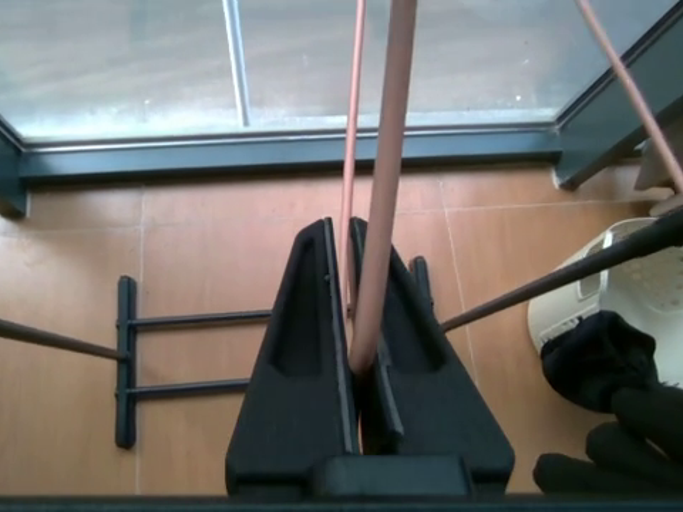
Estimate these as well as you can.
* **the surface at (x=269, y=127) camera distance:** 1.236 meters
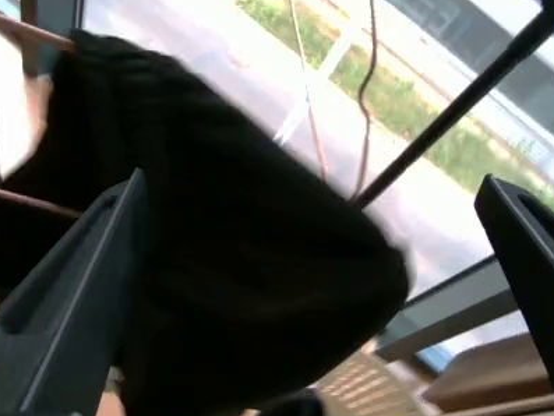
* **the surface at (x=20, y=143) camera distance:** 1.322 meters
